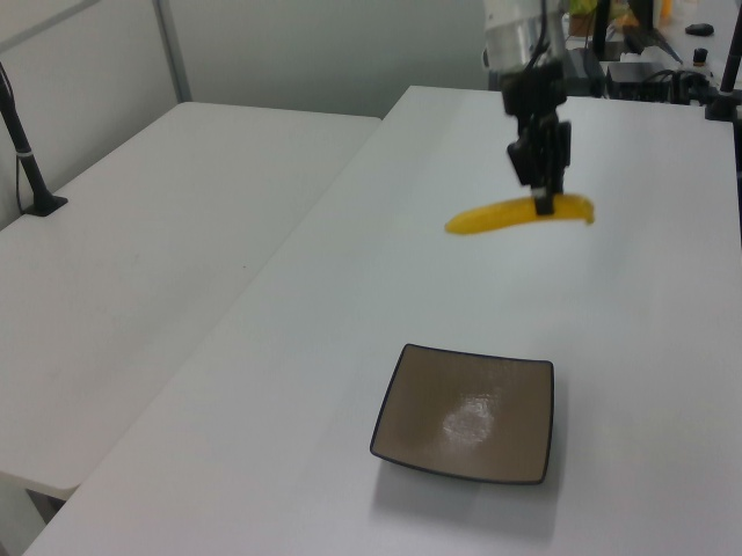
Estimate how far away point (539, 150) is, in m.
0.856
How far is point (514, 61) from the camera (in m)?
0.815
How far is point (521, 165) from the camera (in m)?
0.843
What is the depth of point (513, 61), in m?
0.816
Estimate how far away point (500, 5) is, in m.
0.805
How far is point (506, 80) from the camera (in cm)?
84.1
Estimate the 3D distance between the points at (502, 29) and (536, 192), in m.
0.198
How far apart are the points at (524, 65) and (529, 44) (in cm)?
2.7
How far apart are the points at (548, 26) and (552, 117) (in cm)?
11.7
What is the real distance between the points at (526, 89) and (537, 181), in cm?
10.8
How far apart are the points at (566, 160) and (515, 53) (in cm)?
16.7
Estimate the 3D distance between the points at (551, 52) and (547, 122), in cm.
8.9
